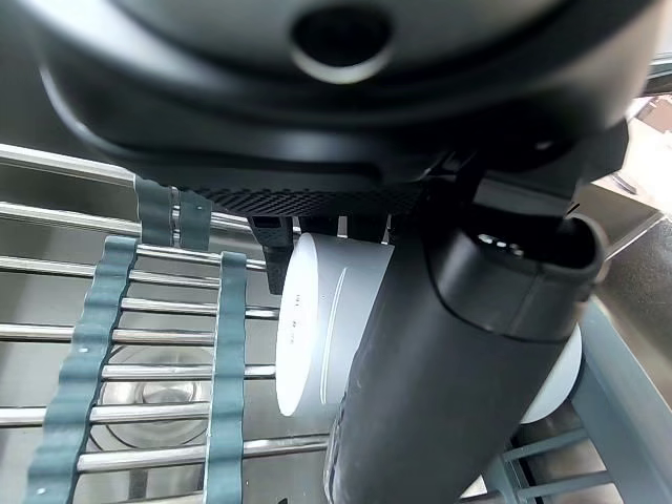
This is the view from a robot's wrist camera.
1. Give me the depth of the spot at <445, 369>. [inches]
about 2.4 inches
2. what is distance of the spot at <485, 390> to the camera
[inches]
about 2.5 inches
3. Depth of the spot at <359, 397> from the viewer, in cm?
about 8.1 centimetres
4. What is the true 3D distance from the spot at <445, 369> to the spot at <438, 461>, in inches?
about 1.1 inches
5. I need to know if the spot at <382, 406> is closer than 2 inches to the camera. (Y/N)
N
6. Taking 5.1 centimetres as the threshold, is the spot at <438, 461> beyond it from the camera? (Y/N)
Y
